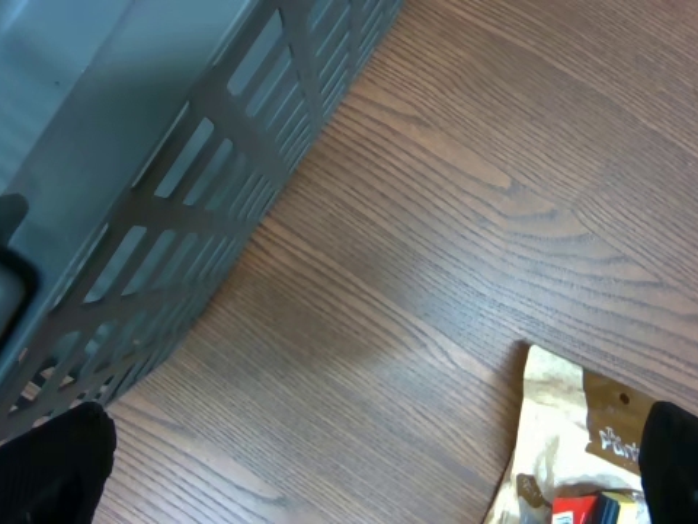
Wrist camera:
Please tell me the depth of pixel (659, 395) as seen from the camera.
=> Approximately 0.33 m.
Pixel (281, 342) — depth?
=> It's 0.35 m away.
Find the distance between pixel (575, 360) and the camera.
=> I'd estimate 0.34 m.
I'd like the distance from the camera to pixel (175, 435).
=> About 0.35 m.
